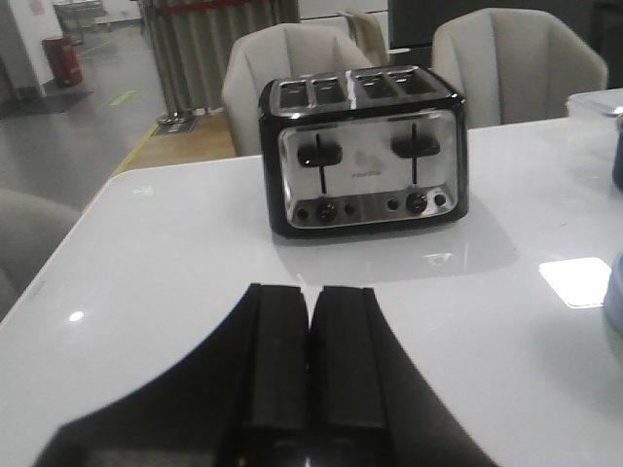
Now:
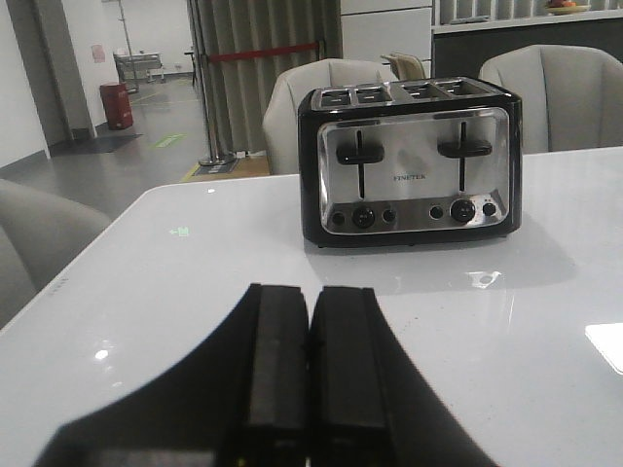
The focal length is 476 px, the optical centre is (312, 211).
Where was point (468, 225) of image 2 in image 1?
[422, 215]
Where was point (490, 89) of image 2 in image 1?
[437, 87]
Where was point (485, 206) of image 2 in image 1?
[436, 197]
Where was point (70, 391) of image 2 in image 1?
[68, 398]
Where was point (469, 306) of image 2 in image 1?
[421, 295]
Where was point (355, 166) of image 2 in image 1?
[316, 167]
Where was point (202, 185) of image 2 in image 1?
[170, 169]
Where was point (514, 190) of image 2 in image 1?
[461, 182]
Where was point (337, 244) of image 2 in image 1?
[303, 236]
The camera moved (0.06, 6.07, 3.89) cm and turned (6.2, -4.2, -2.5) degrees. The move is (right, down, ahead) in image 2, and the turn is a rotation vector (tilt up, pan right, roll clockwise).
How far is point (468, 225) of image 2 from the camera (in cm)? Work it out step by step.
Same point in image 1: (422, 215)
Lens distortion: small
Without the rotation = (422, 215) rotated by (-6.2, 4.2, 2.5) degrees = (459, 273)
Disparity in y = 273 - 225 = 48 px
Pixels from centre = 273 - 211 = 62 px
Depth = (focal length * move down - pixels from centre * move ahead) / disparity = (476 * 6.07 - 62 * 3.89) / 48 = (2889.32 - 241.18) / 48 = 2648.14 / 48 = 55.2 cm
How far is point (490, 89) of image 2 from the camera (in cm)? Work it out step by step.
Same point in image 1: (437, 87)
Lens distortion: small
Without the rotation = (437, 87) rotated by (-6.2, 4.2, 2.5) degrees = (476, 145)
Disparity in y = 145 - 89 = 56 px
Pixels from centre = 145 - 211 = -66 px
Depth = (focal length * move down - pixels from centre * move ahead) / disparity = (476 * 6.07 - (-66) * 3.89) / 56 = (2889.32 - (-256.74)) / 56 = 3146.06 / 56 = 56.2 cm
